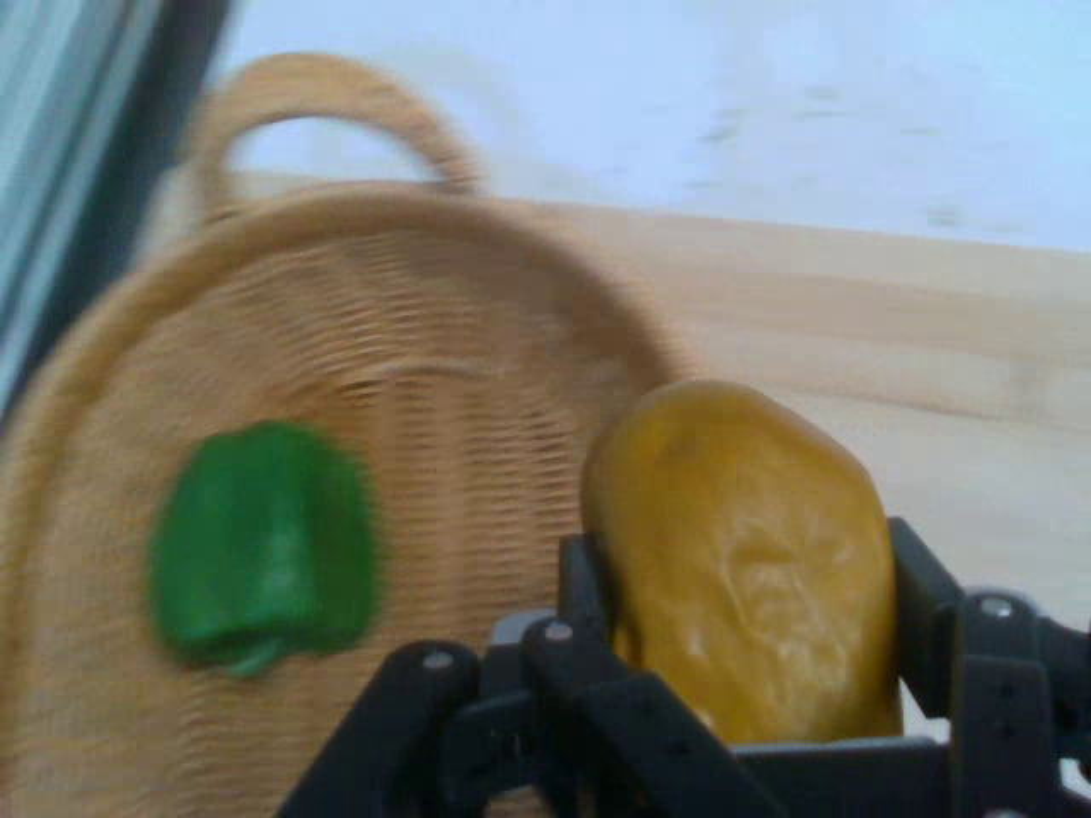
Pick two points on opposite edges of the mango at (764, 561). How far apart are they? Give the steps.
Physical size ≈ 4.4 cm
Endpoints: (610, 570), (892, 554)
Apparent size = √((892 − 610)² + (570 − 554)²) = 282 px
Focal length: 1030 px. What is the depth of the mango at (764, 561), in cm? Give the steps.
Depth = focal length × physical size / apparent size = 1030 × 4.4 / 282 = 16.1 cm
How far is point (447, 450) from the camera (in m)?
0.398
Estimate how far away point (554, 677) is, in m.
0.121
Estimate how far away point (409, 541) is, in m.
0.390
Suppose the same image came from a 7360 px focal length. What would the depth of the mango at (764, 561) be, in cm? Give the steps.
Depth = focal length × physical size / apparent size = 7360 × 4.4 / 282 = 114.8 cm
